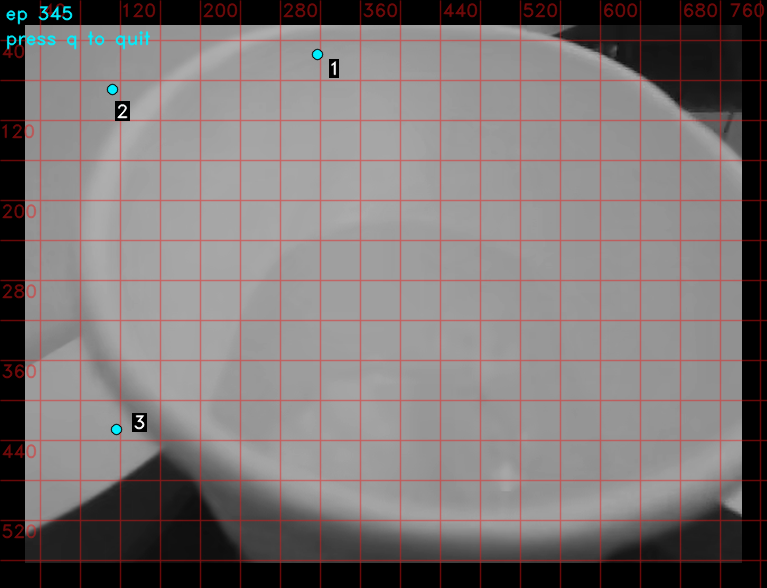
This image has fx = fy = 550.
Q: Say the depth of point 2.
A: 422 mm
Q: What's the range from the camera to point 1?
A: 101 mm
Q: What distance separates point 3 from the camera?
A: 355 mm
